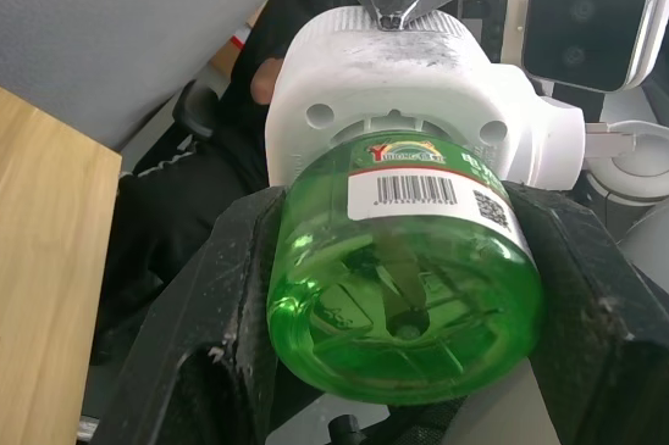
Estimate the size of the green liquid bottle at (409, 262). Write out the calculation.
Actual size ~ 5.0 cm
Opposite edges: (391, 404), (427, 136)
Size in the image = sqrt((427 - 391)**2 + (404 - 136)**2) = 270 px
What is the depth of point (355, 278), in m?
0.070
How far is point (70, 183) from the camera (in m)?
0.468
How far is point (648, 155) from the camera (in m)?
0.301
